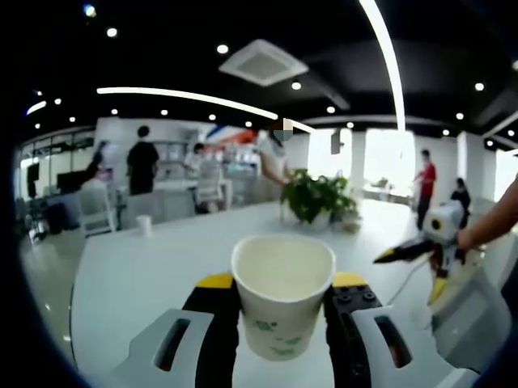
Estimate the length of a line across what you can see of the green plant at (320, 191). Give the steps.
True size ~ 20.3 cm
Opposite edges: (315, 217), (324, 176)
Size in the image = sqrt((324 - 315)**2 + (217 - 176)**2) = 42 px
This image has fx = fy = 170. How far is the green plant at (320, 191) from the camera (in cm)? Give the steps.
Depth = focal length * true size / size in the image = 170 * 20.3 / 42 = 82.2 cm
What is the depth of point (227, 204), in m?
2.760
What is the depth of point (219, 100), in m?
3.083
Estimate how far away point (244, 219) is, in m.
0.997
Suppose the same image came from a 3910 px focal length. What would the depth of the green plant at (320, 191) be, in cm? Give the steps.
Depth = focal length * true size / size in the image = 3910 * 20.3 / 42 = 1889.8 cm
